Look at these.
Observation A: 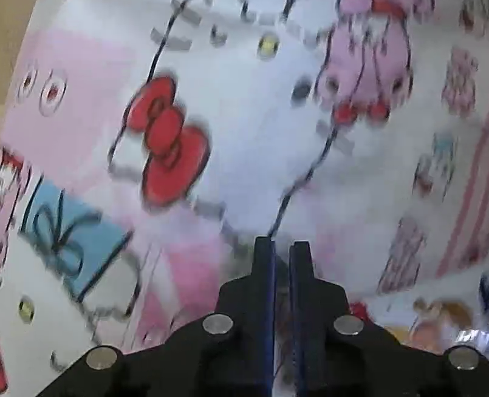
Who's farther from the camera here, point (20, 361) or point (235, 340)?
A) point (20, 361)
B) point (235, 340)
A
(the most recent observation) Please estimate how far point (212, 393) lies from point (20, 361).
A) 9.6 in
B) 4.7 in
B
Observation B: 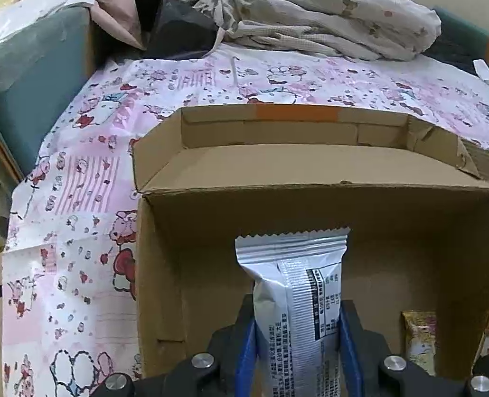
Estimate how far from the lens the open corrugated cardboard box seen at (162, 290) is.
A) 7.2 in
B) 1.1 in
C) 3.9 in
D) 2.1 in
A
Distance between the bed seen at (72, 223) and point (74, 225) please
0.2 in
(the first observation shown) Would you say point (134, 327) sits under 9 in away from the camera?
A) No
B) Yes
B
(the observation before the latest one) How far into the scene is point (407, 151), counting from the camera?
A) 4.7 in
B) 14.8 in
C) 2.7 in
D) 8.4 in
A
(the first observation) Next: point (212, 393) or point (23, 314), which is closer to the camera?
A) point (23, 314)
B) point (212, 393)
B
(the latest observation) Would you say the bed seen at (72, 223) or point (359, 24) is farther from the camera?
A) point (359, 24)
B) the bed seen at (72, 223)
A
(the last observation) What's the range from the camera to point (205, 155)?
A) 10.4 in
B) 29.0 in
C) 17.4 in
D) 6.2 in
A
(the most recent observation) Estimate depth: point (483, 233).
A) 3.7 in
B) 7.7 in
B
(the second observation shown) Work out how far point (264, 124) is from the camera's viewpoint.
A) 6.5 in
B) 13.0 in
B
